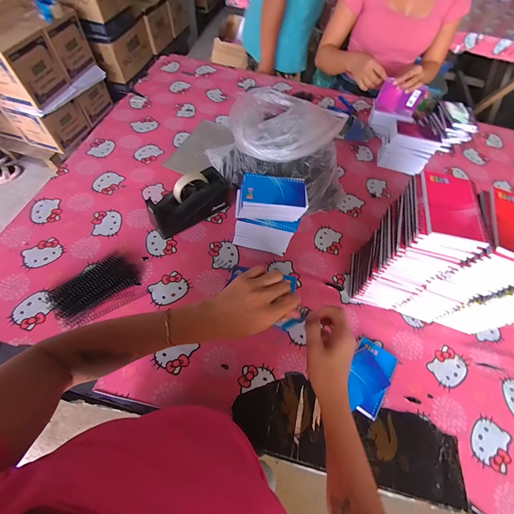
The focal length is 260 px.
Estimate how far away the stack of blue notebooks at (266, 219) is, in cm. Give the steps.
Edge pixels: (273, 176), (274, 254)
True span ≈ 18.5 cm
Span in pixels = √((274 - 273)² + (254 - 176)²) = 78 px
Depth = focal length × true span / span in pixels = 260 × 18.5 / 78 = 61.7 cm
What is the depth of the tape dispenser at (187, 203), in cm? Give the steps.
Edge pixels: (152, 220), (227, 181)
True span ≈ 21.3 cm
Span in pixels = √((227 - 152)² + (220 - 181)²) = 85 px
Depth = focal length × true span / span in pixels = 260 × 21.3 / 85 = 65.2 cm
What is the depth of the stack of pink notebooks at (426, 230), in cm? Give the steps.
Edge pixels: (349, 277), (477, 195)
True span ≈ 30.4 cm
Span in pixels = √((477 - 349)² + (277 - 195)²) = 152 px
Depth = focal length × true span / span in pixels = 260 × 30.4 / 152 = 52.0 cm
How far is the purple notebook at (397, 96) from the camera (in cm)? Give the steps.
Edge pixels: (378, 94), (419, 103)
True span ≈ 14.5 cm
Span in pixels = √((419 - 378)² + (103 - 94)²) = 42 px
Depth = focal length × true span / span in pixels = 260 × 14.5 / 42 = 89.8 cm
